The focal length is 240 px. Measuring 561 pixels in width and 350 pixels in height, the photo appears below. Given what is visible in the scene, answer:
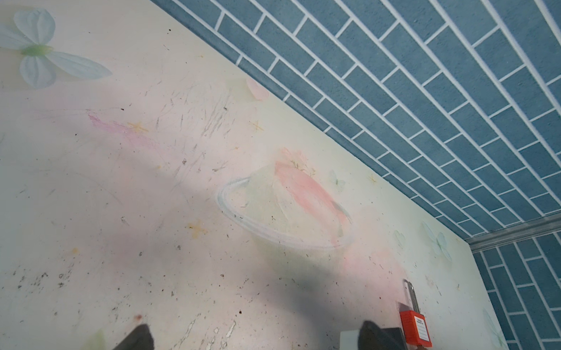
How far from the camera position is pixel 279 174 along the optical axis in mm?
403

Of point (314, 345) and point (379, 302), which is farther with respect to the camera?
point (379, 302)

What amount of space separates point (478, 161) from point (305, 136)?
0.432 m

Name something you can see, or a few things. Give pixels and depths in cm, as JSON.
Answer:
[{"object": "red padlock", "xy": [416, 331], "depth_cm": 39.6}]

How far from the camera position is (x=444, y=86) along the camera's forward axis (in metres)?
0.515

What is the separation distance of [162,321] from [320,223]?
0.274 meters

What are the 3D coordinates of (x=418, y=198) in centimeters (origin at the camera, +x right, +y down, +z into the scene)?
(39.2, 6.9, 74.5)

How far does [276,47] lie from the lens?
0.489 m

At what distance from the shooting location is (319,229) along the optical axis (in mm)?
399

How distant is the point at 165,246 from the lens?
0.771ft

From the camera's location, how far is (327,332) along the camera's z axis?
0.310 metres

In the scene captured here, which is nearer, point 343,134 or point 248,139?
point 248,139

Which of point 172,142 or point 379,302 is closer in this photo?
point 172,142

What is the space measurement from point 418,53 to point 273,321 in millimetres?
486

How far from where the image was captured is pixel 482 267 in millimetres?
810

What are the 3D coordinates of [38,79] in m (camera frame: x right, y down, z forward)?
(-0.257, -0.096, 0.236)

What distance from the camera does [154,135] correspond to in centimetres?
29.0

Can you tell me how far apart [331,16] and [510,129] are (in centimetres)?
43.3
